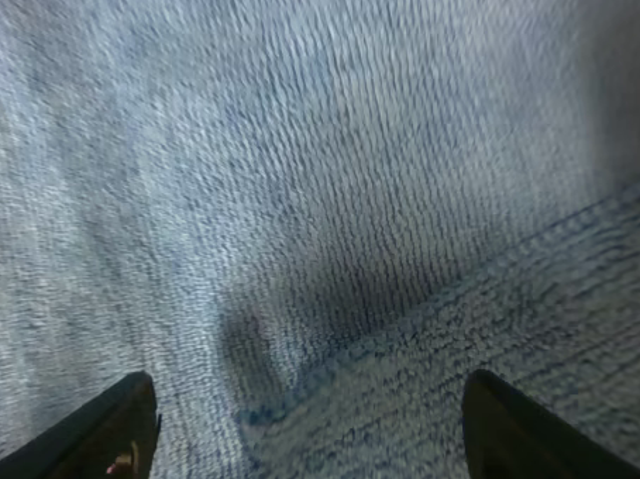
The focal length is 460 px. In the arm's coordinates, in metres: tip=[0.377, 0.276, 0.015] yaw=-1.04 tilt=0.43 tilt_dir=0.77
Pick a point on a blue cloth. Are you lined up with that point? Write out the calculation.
Blue cloth: pixel (192, 176)
Where the gripper would land: (312, 376)
Offset right in the image ~ -0.032 m
Offset up in the image ~ 0.051 m
Image right, in the arm's axes = (cos(yaw), sin(yaw)) = (cos(-1.04), sin(-1.04)) = (0.506, -0.862)
Image up, in the arm's axes = (-sin(yaw), cos(yaw)) = (0.862, 0.506)
Move = offset right * image right + offset up * image up = -0.032 * (0.506, -0.862) + 0.051 * (0.862, 0.506) = (0.028, 0.053) m
New position = tip + move = (0.377, 0.276) + (0.028, 0.053) = (0.405, 0.329) m
Distance to move = sqrt(0.028**2 + 0.053**2) = 0.060 m
Lined up (within 0.02 m)? 0.060 >= 0.02, so no
